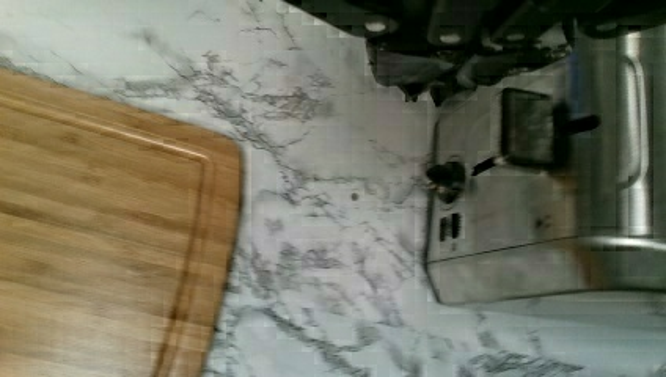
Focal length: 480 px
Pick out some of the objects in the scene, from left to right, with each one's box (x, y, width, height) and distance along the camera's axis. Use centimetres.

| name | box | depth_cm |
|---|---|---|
| wooden cutting board | [0, 71, 240, 306] | 30.0 |
| silver metal appliance | [426, 27, 240, 276] | 23.7 |

